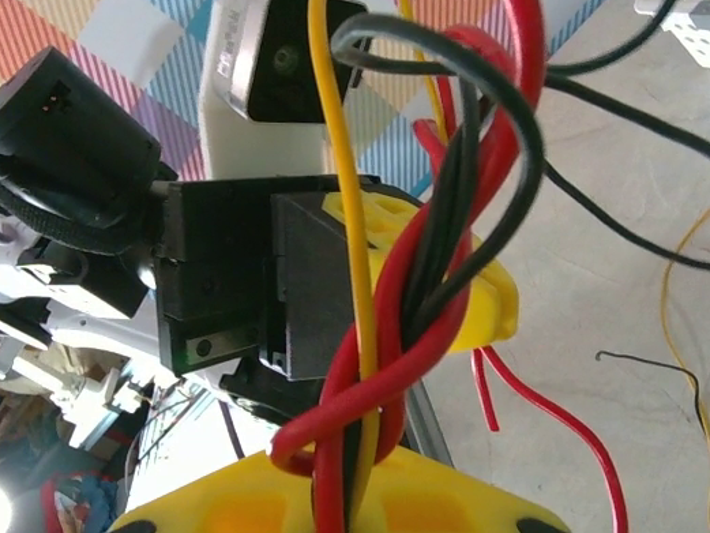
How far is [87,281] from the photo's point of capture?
0.843 ft

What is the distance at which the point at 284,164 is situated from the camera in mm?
196

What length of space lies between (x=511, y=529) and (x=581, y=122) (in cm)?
52.2

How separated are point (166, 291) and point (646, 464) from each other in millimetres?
285

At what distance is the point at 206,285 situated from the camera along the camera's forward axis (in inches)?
6.56

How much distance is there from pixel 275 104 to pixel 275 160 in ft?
0.089

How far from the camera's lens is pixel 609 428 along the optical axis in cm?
33.7

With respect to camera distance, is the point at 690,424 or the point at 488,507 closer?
the point at 488,507

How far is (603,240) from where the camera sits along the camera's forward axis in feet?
1.377

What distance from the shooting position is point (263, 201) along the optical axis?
174mm

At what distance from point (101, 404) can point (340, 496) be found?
1382mm

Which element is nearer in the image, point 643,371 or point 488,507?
point 488,507

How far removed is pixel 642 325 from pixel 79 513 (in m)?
1.516

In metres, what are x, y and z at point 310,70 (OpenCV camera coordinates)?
(-0.014, -0.063, 0.170)

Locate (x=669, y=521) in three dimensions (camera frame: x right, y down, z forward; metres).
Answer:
(0.163, 0.132, 0.287)

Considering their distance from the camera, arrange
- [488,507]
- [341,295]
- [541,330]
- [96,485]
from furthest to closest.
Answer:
[96,485], [541,330], [341,295], [488,507]

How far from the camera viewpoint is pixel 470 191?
6.2 centimetres

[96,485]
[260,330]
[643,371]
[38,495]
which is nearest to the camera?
[260,330]

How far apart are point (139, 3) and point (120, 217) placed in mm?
471

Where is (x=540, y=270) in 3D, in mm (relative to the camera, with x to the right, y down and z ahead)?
(154, 3, 454)

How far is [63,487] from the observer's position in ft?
4.655

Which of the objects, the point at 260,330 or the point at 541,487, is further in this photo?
the point at 541,487

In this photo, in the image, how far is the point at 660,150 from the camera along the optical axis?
1.388ft
